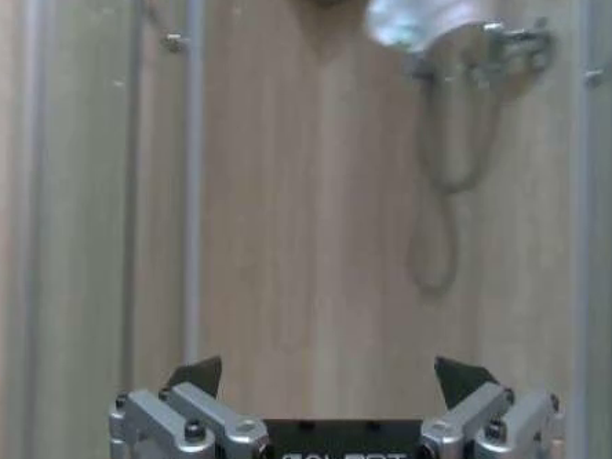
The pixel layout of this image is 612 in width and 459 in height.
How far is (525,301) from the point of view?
1.023m

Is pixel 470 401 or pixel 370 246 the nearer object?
pixel 470 401

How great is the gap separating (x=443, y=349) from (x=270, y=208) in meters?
0.552

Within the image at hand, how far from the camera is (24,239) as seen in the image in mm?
811

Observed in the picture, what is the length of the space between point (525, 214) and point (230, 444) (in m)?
1.046

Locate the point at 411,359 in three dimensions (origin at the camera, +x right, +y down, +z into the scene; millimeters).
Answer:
(289, 266, 1233)

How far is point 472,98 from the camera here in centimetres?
112.4

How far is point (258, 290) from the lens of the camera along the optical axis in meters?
1.267

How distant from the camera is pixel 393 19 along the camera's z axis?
0.427 metres

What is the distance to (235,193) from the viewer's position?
121.0 cm

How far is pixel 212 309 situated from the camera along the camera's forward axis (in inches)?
45.79

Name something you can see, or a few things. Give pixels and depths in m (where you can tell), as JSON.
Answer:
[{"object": "tap fitting", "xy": [502, 42], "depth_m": 1.065}, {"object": "glass shower enclosure", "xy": [83, 160]}]

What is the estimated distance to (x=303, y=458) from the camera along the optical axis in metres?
0.130

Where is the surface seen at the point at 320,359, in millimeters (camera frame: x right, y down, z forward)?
(46, 313, 1454)

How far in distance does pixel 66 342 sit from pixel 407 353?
0.838 meters

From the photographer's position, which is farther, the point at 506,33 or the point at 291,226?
the point at 291,226

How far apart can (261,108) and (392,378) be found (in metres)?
0.687
